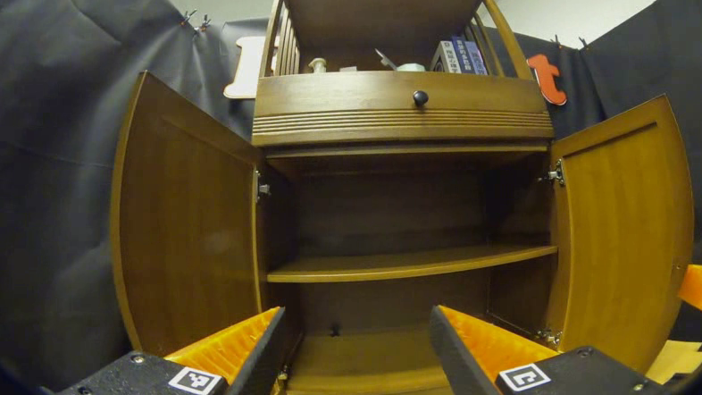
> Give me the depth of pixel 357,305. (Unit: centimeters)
76.5 centimeters
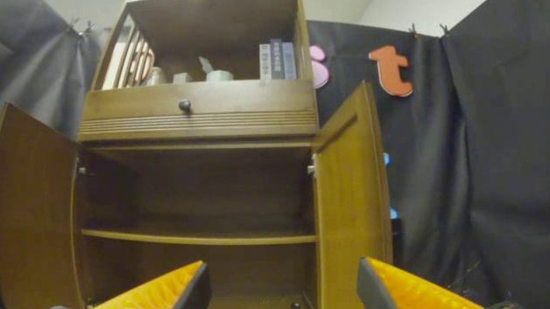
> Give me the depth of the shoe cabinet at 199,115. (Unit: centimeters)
53.6 centimeters
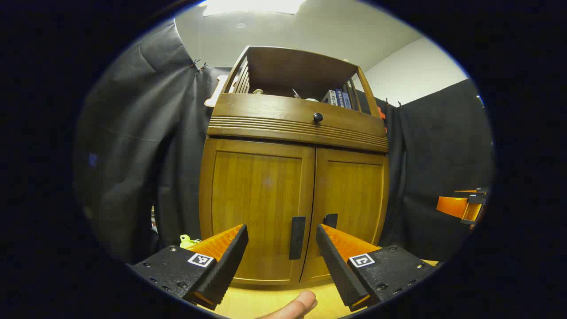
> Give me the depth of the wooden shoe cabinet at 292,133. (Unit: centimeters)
33.2 centimeters
